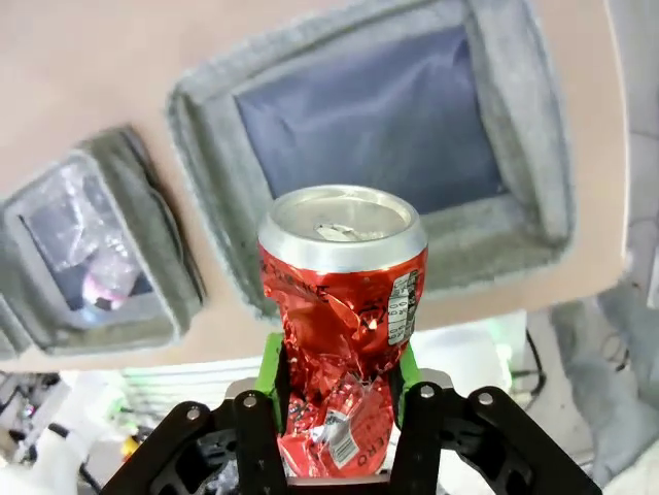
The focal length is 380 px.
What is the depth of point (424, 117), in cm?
30.2
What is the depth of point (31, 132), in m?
0.343
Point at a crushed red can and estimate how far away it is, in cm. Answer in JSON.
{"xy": [344, 248], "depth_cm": 10.2}
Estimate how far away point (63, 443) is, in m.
0.577
